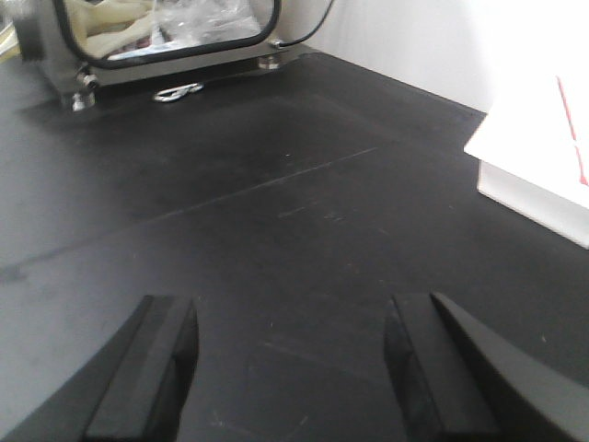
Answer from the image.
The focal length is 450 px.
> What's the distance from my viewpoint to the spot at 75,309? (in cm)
36.7 centimetres
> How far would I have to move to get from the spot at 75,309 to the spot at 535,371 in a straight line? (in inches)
14.4 inches
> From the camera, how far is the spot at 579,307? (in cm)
36.7 centimetres
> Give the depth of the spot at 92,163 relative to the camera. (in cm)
57.8 centimetres
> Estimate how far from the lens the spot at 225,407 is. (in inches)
11.6 inches
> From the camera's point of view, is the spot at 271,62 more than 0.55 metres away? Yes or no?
yes
